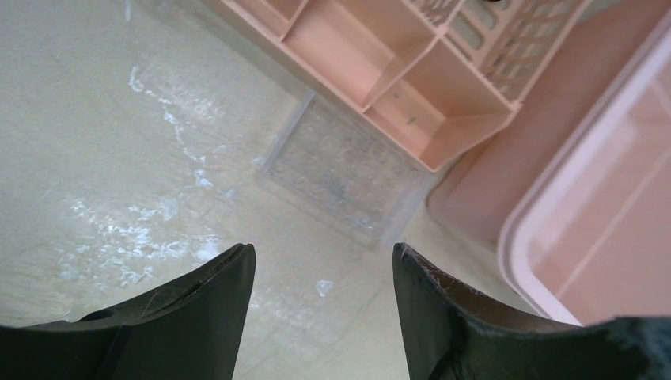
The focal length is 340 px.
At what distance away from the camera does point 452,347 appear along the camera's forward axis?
73 millimetres

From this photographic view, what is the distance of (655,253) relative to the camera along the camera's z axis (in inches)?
12.46

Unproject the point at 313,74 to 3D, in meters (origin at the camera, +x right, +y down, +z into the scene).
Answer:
(-0.020, -0.087, 0.248)

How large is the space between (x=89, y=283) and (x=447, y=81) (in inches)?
12.78

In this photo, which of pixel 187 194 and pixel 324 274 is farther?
pixel 324 274

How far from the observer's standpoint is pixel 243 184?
287mm

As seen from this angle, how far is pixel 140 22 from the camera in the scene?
248 millimetres

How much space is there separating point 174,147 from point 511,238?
0.250m

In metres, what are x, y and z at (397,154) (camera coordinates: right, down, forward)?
(0.051, -0.035, 0.306)

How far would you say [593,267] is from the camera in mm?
347

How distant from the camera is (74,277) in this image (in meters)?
0.263

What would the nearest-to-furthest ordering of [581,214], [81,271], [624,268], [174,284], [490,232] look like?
1. [174,284]
2. [490,232]
3. [81,271]
4. [624,268]
5. [581,214]

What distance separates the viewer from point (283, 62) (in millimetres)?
263

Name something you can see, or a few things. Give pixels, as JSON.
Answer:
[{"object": "clear multi-hole tray", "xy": [344, 170]}]

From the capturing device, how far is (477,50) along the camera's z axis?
0.324m

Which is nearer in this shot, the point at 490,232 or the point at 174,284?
the point at 174,284

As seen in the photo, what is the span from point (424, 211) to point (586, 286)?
0.181 meters

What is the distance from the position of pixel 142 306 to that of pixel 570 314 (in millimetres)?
242
